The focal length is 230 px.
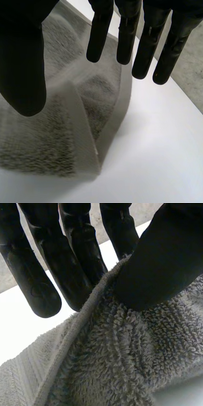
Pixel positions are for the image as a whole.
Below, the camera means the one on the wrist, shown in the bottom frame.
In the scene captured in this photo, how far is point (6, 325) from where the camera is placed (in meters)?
0.440

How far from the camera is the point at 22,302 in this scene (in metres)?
0.532

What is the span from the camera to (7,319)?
0.468 metres

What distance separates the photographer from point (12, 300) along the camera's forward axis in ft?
1.873
